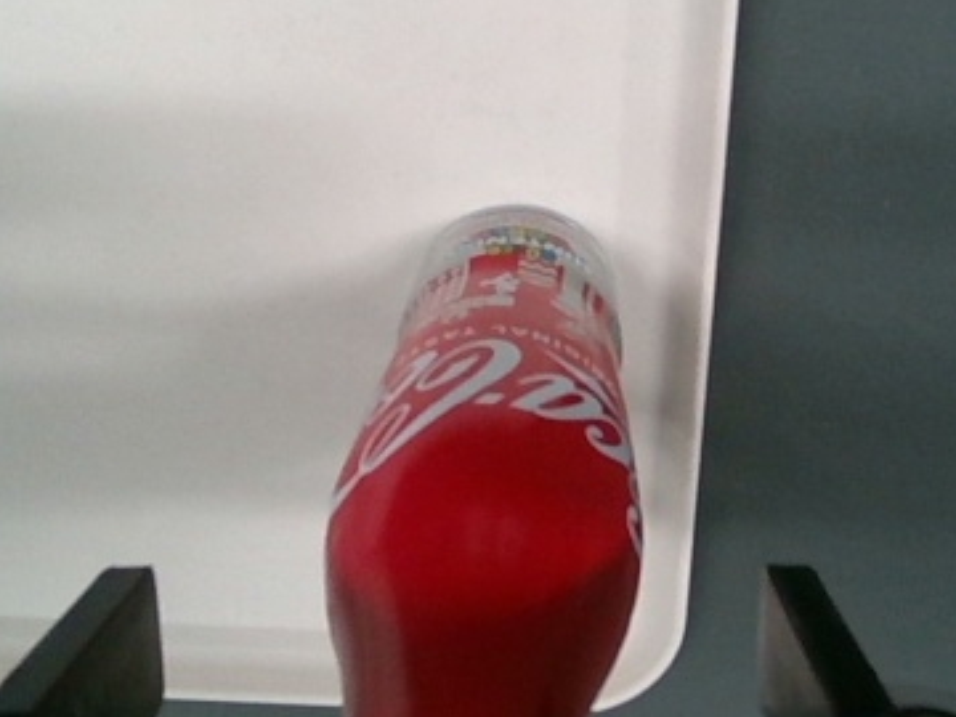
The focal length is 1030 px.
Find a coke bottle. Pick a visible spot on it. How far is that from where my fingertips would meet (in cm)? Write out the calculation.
Where the fingertips would meet: pixel (450, 586), depth ≈ 15.5 cm
Coke bottle: pixel (489, 474), depth ≈ 14.7 cm
Ahead = object depth - fingertip depth = 14.7 - 15.5 = -0.8 cm
Right of the fingertips ≈ 0.6 cm
Down from the fingertips ≈ -1.9 cm
Total distance = √(ahead² + right² + down²) = √((-0.8)² + 0.6² + (-1.9)²) = 2.1 cm
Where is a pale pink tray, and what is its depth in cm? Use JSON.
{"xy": [51, 128], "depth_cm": 26.0}
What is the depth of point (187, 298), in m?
0.27
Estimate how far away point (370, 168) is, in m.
0.26
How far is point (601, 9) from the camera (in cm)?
24.8
